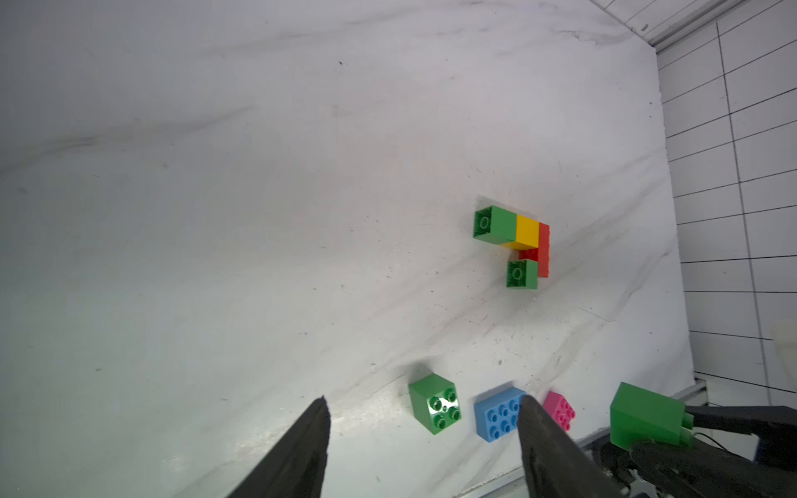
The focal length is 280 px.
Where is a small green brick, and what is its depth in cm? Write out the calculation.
Location: (433, 393)
Endpoints: (413, 409), (457, 397)
Apparent span = sqrt((457 - 413)^2 + (409 - 397)^2) = 46 px
Real span ≈ 4.5 cm
Distance from the camera = focal length * real span / apparent span = 280 * 4.5 / 46 = 27.4 cm
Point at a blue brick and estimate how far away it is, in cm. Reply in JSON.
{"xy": [499, 408], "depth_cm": 30.7}
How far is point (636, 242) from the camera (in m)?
0.521
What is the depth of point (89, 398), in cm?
17.7
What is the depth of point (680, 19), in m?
0.548
